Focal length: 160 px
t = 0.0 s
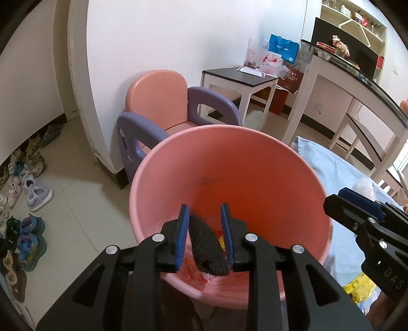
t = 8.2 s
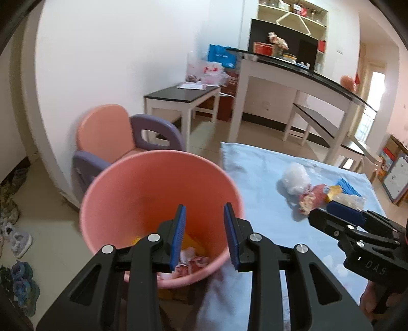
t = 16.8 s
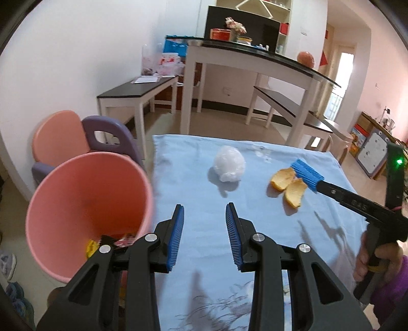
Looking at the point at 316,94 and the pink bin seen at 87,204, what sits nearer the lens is the pink bin seen at 87,204.
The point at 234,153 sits 258 millimeters from the camera.
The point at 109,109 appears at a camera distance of 851 millimeters.
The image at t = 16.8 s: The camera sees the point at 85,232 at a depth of 266 millimeters.
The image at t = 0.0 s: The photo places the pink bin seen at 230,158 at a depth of 253 millimeters.
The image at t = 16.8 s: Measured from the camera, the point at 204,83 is 1657 millimeters away.
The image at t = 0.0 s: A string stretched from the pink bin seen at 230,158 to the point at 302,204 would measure 135 millimeters.
